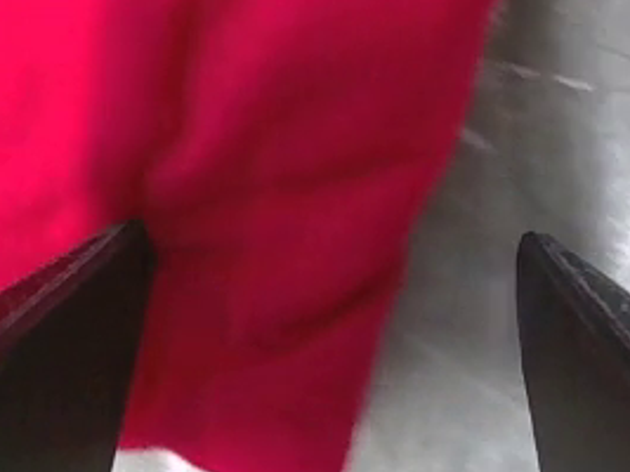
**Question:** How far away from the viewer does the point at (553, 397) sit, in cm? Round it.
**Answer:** 12 centimetres

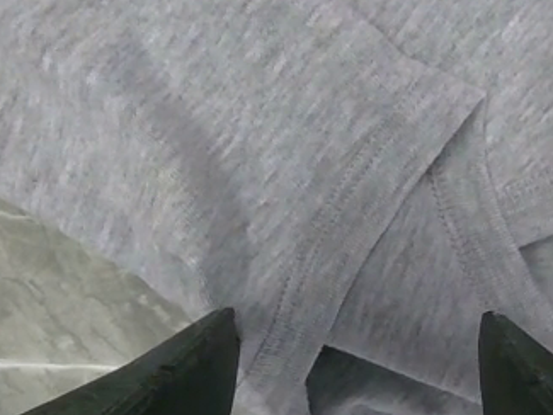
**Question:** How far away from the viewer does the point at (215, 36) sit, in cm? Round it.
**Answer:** 16 centimetres

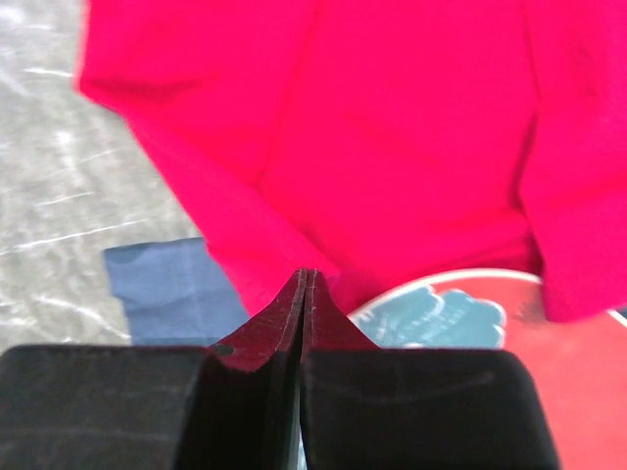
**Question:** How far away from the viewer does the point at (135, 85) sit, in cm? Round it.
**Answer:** 20 centimetres

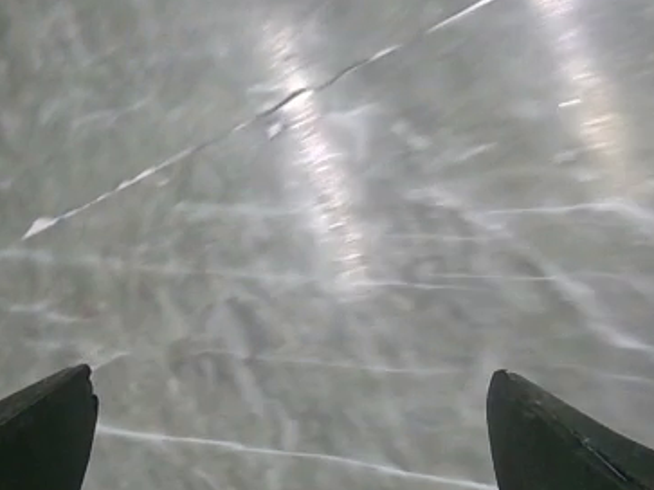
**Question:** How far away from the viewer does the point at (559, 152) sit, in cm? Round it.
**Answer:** 27 centimetres

